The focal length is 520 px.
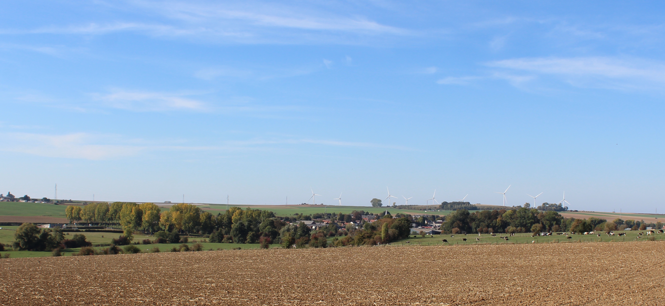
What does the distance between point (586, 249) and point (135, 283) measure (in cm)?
4669

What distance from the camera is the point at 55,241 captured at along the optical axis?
7537 cm

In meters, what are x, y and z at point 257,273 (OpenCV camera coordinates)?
(-5.44, 8.85, 38.14)

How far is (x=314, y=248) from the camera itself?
236 ft

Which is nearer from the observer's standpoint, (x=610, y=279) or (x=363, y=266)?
(x=610, y=279)

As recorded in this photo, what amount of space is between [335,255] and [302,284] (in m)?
26.0

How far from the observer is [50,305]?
79.0 feet

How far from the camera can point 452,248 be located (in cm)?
6287

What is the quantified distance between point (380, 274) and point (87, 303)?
1893cm

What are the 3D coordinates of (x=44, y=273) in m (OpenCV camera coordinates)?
(-21.25, 8.93, 39.33)

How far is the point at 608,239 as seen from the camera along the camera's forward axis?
71.9 meters

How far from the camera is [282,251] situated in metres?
65.0

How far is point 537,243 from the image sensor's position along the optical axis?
68731mm

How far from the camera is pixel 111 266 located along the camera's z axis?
45.2m

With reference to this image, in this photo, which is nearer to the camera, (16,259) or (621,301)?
(621,301)

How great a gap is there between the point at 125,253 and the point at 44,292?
134 feet

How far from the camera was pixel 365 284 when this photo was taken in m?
30.2

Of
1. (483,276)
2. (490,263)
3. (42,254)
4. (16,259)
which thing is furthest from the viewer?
(42,254)

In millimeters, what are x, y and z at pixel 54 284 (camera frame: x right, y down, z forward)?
(-16884, 8015, 32351)

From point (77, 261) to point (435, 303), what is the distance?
40.7 metres

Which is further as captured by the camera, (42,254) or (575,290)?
(42,254)

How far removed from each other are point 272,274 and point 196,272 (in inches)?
236

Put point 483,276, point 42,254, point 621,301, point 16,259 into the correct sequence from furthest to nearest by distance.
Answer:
point 42,254, point 16,259, point 483,276, point 621,301
